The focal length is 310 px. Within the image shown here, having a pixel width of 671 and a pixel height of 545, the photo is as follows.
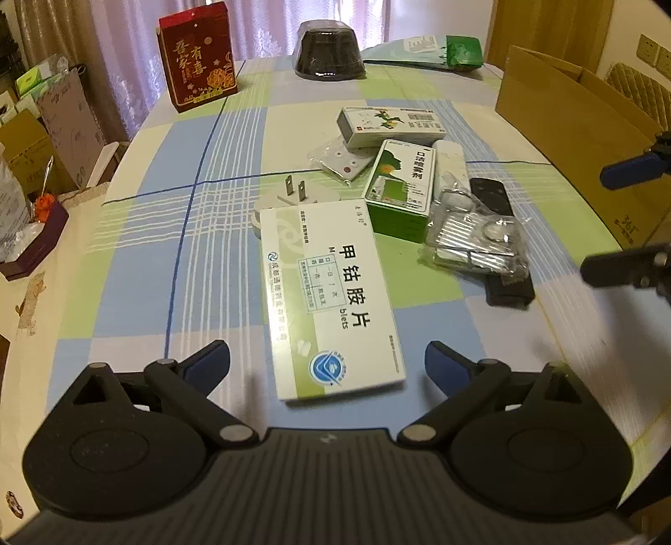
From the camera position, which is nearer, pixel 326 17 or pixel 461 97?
pixel 461 97

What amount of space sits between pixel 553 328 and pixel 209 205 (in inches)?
12.77

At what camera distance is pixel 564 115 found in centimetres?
28.6

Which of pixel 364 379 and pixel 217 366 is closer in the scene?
pixel 217 366

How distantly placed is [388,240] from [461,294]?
74 mm

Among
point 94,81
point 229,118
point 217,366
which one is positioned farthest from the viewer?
point 94,81

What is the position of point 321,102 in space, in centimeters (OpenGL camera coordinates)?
(-1.1, 24.0, -41.2)

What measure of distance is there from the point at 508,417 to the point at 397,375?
0.105m

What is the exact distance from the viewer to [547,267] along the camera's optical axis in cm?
23.6

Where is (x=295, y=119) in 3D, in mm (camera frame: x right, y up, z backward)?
(-43, 196, -380)

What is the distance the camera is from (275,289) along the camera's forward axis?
178mm

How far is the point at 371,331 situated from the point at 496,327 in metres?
0.104

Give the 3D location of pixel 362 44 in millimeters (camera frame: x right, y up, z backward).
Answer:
(164, 1064, -1212)

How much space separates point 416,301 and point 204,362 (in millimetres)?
154

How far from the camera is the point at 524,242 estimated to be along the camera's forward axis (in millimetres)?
221

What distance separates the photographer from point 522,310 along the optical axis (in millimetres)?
210

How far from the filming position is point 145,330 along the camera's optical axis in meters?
0.203

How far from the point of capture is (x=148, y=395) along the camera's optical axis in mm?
83

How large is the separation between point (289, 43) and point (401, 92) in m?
1.115

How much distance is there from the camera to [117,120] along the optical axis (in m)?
1.231

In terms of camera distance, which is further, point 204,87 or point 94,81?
point 94,81

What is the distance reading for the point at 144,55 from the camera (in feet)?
3.348

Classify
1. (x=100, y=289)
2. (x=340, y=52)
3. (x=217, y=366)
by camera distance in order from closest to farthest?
(x=217, y=366) < (x=100, y=289) < (x=340, y=52)
